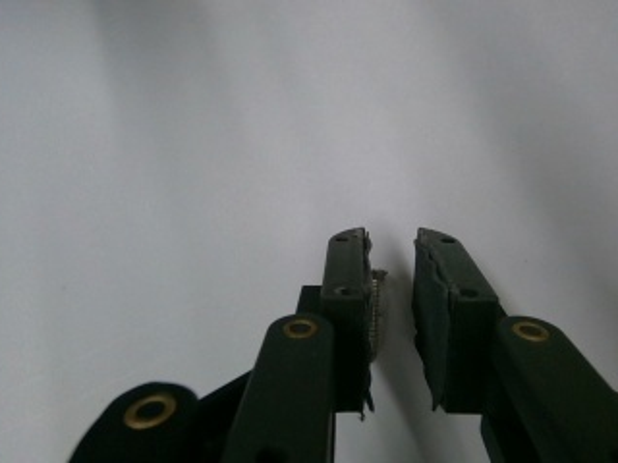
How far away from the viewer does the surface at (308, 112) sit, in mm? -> It's about 142 millimetres away.
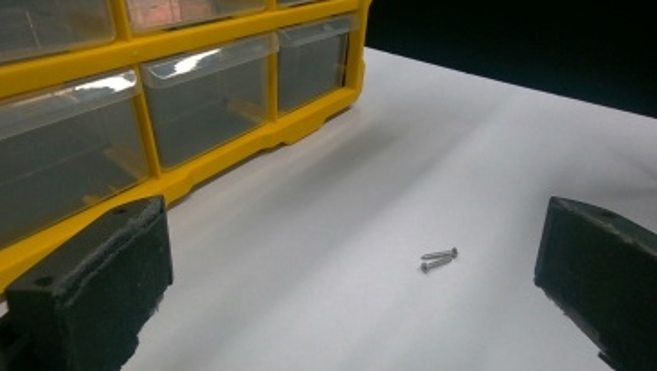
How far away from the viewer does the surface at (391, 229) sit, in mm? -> It's about 286 millimetres away.
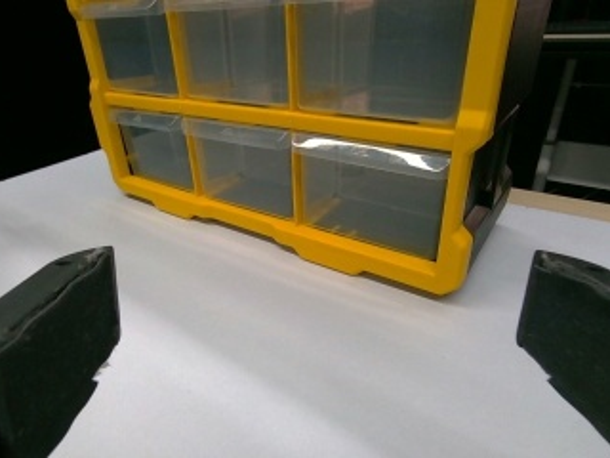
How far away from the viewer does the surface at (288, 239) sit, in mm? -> It's about 350 millimetres away.
